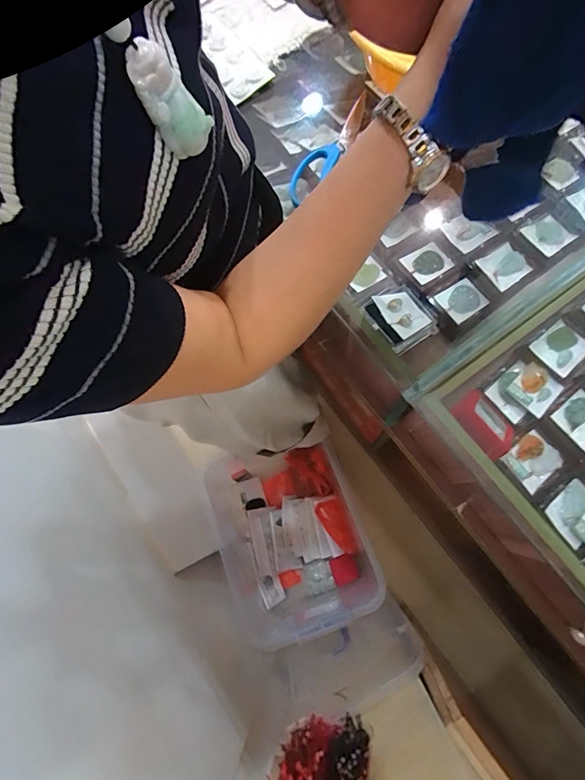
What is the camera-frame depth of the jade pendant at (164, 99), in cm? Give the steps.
Edge pixels: (128, 46), (203, 151)
True size parallel to the image plane ≈ 6.0 cm
Size in the image = √((203 - 128)² + (151 - 46)²) = 129 px
Focal length ≈ 420 px
Distance from the camera = focal length · true size / size in the image = 420 · 6.0 / 129 = 19.5 cm
